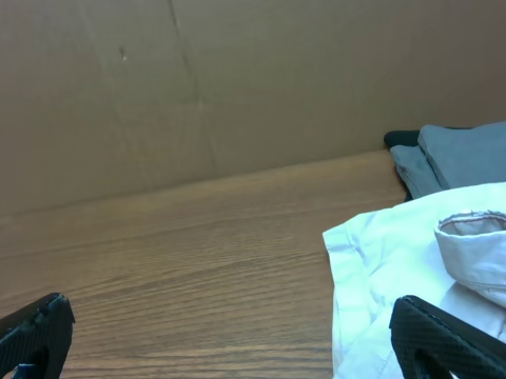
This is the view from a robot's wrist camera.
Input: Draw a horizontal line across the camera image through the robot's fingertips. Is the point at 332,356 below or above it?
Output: below
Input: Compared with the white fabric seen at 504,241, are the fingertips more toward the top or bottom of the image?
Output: bottom
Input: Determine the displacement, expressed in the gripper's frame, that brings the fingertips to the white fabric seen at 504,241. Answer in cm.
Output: right: 16.8 cm / down: 4.6 cm / forward: 10.6 cm
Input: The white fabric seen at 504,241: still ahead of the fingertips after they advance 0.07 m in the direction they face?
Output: yep
